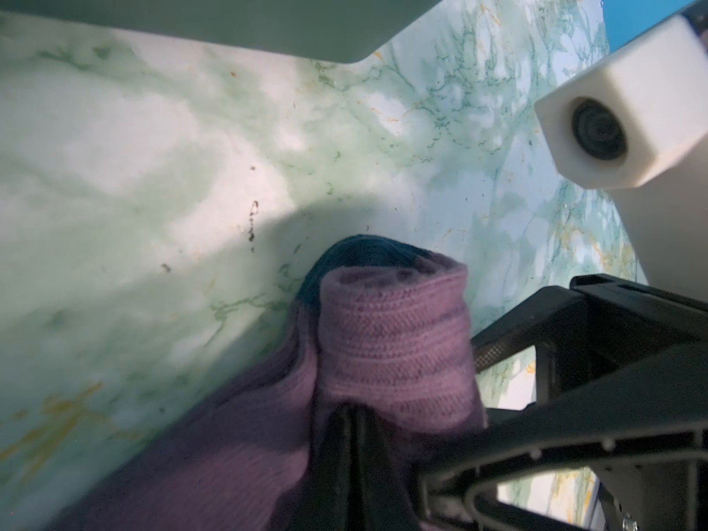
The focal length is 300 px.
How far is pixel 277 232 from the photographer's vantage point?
0.313 ft

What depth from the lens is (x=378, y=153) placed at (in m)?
0.12

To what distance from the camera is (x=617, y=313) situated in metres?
0.10

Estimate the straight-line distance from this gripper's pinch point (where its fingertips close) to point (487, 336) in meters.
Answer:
0.06

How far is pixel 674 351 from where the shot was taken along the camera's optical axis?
0.08m

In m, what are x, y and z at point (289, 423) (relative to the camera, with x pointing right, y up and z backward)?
(-0.018, -0.041, -0.085)

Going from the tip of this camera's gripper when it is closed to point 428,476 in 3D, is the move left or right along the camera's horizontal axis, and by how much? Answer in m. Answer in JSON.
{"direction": "right", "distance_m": 0.022}

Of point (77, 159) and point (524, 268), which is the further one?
point (524, 268)

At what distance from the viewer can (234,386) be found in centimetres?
8.5

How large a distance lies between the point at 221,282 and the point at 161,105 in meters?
0.05

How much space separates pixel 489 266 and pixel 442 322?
10.5 cm

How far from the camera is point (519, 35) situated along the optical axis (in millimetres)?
215

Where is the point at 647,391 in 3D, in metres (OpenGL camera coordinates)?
(0.068, -0.027, -0.071)

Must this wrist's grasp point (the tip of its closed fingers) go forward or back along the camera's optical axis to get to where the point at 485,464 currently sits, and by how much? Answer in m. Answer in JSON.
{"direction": "back", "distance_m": 0.017}

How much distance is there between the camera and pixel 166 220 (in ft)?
0.25

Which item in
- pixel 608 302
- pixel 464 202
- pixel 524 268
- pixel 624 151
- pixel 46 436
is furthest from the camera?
pixel 524 268

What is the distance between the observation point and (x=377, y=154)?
12.3 centimetres

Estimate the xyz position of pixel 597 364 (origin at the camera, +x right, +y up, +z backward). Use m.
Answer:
(0.094, -0.036, -0.119)

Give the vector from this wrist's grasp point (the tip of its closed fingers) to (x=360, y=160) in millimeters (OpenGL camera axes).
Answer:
(5, 85, -20)

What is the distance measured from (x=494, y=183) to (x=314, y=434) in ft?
0.53

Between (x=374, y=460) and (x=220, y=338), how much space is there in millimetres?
50

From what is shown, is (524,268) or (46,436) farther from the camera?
(524,268)

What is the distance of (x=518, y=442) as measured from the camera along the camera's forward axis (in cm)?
7.6

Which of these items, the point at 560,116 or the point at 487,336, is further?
the point at 487,336

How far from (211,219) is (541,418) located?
100 millimetres

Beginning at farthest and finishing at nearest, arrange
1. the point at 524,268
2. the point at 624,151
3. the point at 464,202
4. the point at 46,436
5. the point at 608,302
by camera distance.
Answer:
the point at 524,268 > the point at 464,202 > the point at 608,302 > the point at 624,151 > the point at 46,436
